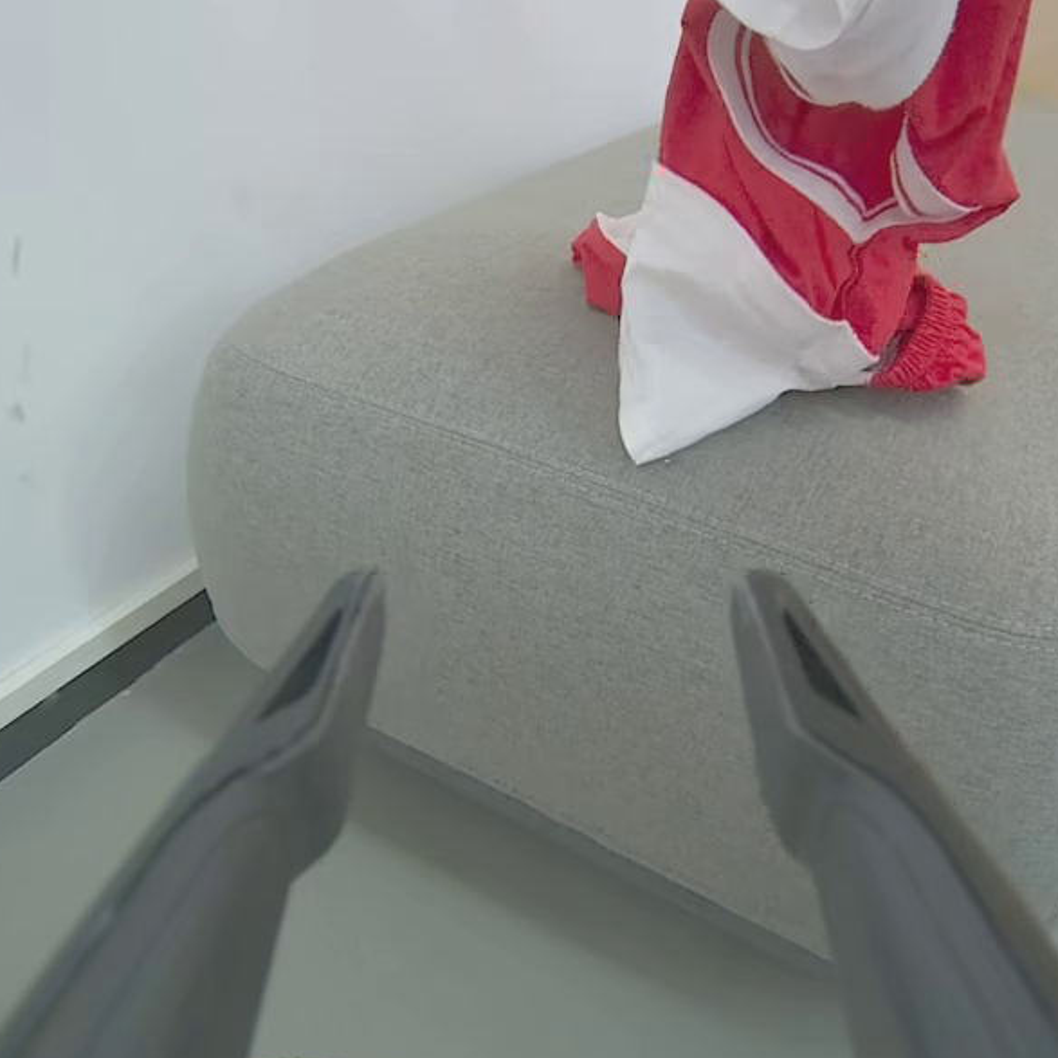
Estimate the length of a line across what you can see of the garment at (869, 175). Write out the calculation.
Actual size: about 15.0 cm
Endpoints: (658, 155), (1015, 189)
Size in pixels = sqrt((1015 - 658)^2 + (189 - 155)^2) = 359 px
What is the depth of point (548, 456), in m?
0.420
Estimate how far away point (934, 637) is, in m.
0.360
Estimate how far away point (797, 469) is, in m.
0.396
